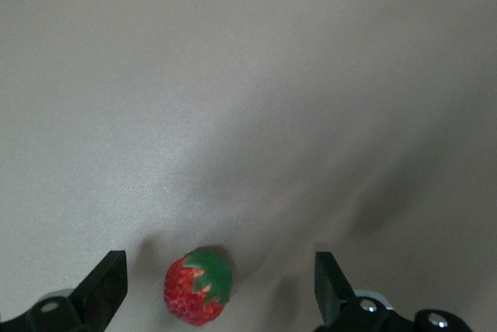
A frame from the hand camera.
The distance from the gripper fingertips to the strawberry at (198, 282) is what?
1.9 cm
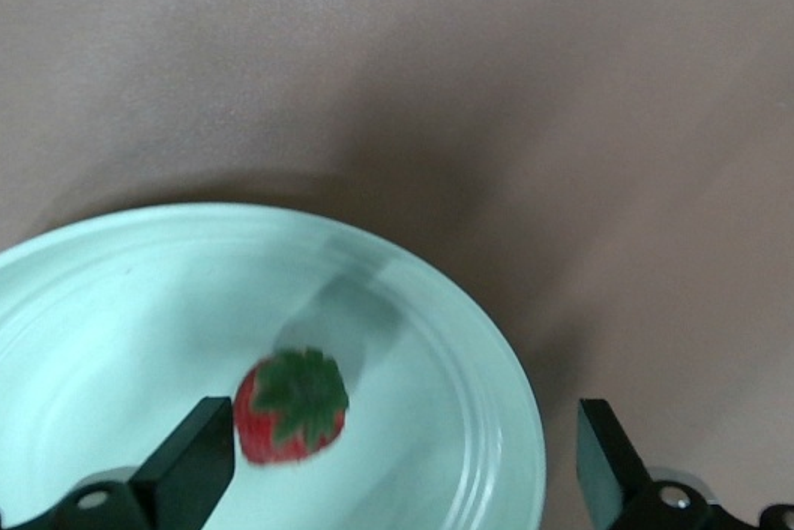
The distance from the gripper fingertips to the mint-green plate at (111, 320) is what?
9.0 cm
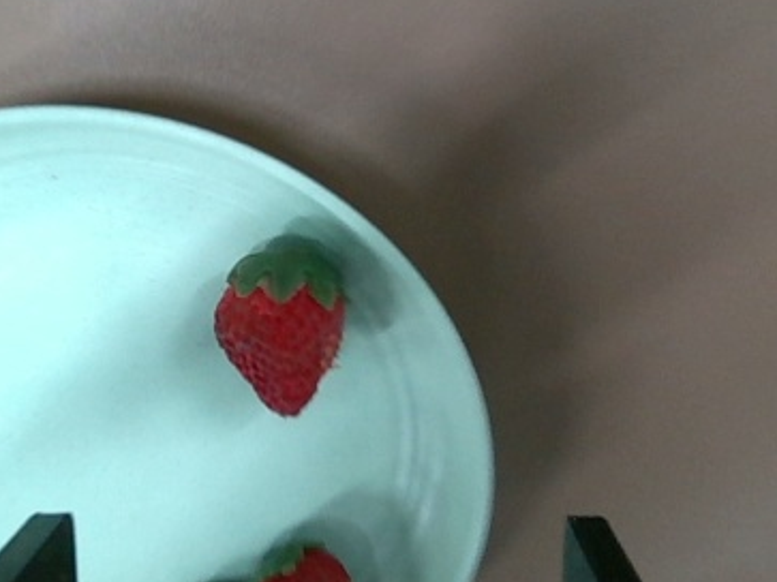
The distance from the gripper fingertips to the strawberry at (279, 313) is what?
5.1 cm
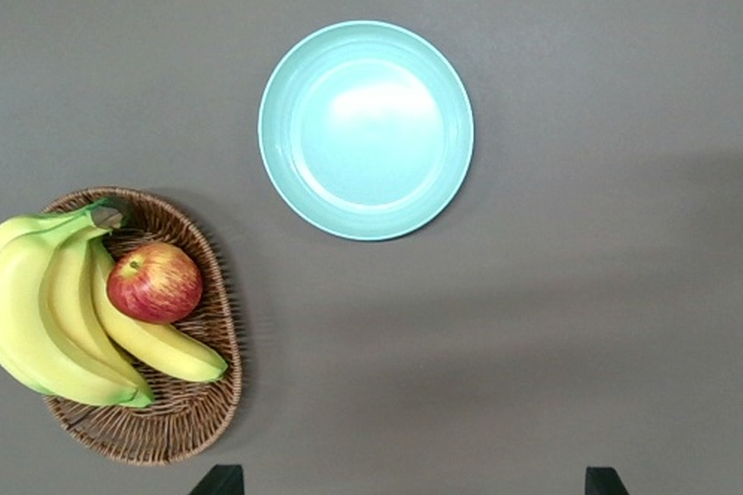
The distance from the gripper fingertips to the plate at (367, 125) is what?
43.1 cm
